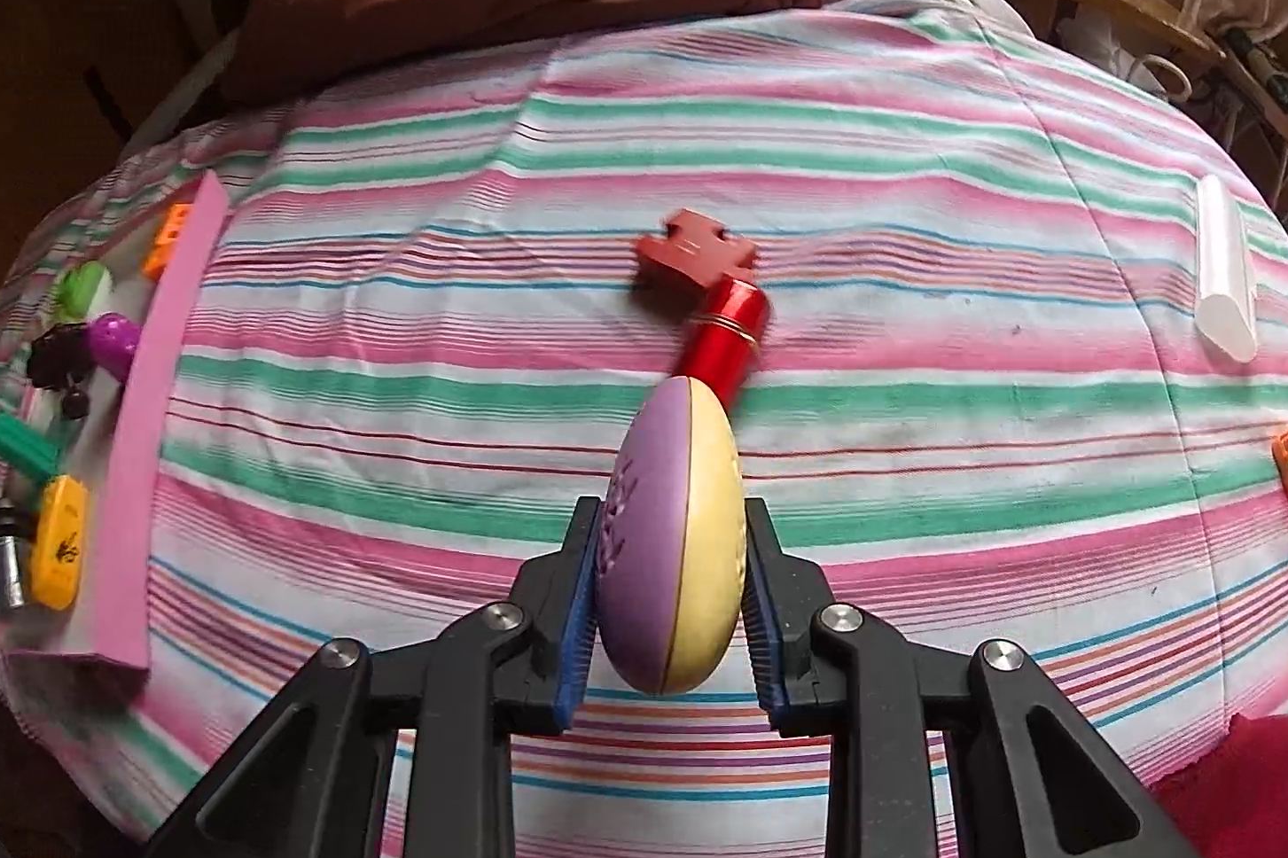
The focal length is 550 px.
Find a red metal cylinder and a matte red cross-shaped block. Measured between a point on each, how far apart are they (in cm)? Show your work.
Red metal cylinder: at (718, 354), depth ≈ 16.9 cm
Matte red cross-shaped block: at (683, 263), depth ≈ 19.9 cm
Gap in the image plane ≈ 3.6 cm
Depth gap = 19.9 − 16.9 = 3.0 cm
Straight-line distance = √(gap in the image plane² + depth gap²) = √(3.6² + 3.0²) = 4.7 cm
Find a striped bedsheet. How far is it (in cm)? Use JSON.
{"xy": [989, 419], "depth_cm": 17.4}
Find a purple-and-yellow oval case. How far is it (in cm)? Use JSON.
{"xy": [674, 507], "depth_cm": 8.6}
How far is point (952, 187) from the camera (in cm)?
23.6
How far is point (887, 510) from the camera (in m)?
0.160
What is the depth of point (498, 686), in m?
0.065
